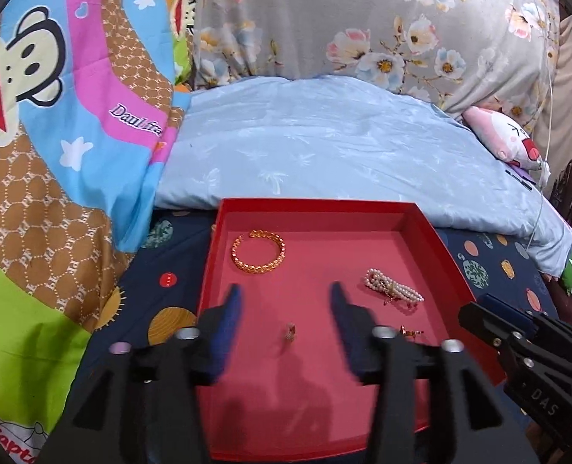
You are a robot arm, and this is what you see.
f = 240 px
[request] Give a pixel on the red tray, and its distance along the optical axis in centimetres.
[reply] (420, 222), 25.8 centimetres
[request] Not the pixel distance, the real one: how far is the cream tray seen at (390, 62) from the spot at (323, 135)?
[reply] I don't see a cream tray.
